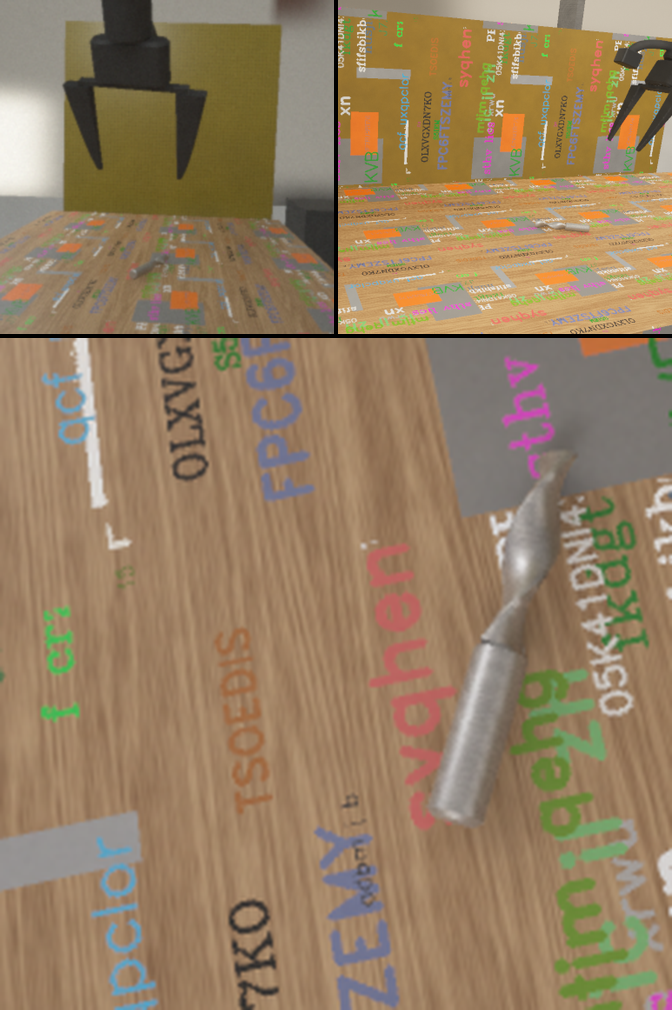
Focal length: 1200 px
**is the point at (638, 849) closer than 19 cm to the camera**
no

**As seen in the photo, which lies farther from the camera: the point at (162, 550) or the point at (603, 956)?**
the point at (162, 550)

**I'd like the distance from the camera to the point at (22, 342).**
31.3 cm

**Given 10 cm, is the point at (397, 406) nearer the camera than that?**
no

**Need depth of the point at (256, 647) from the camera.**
28.0 cm

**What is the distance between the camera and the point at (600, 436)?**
27.6 cm

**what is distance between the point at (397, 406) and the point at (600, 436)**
5.0 cm

